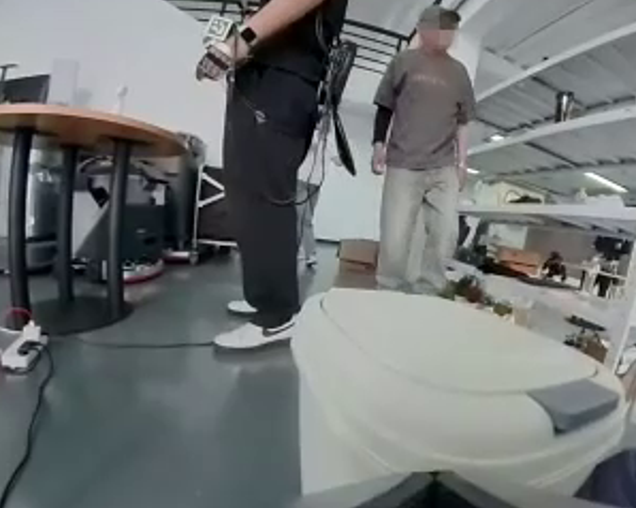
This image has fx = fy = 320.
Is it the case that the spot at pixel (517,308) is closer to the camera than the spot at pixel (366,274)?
yes
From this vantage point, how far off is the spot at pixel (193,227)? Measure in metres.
2.72
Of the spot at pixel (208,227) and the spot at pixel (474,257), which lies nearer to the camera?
spot at pixel (474,257)
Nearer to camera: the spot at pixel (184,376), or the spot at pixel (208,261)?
spot at pixel (184,376)
